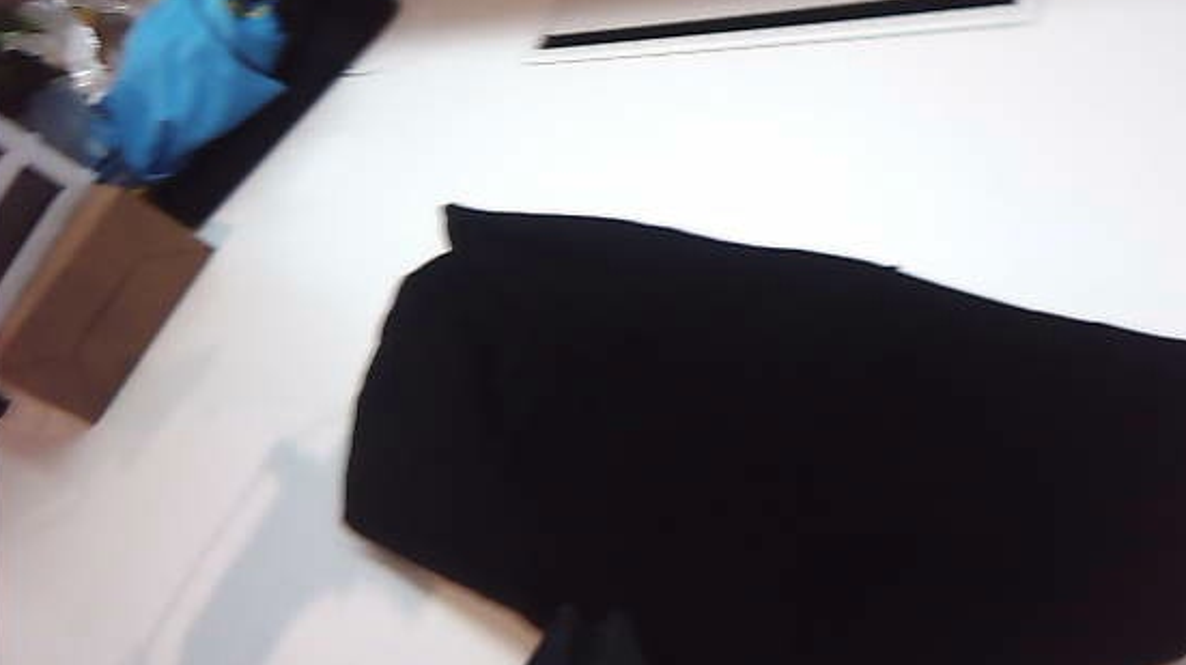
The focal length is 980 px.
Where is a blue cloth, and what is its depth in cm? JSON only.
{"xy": [205, 48], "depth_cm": 87.5}
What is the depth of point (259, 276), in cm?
78.7
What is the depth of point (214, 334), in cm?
77.7
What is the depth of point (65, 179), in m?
0.810
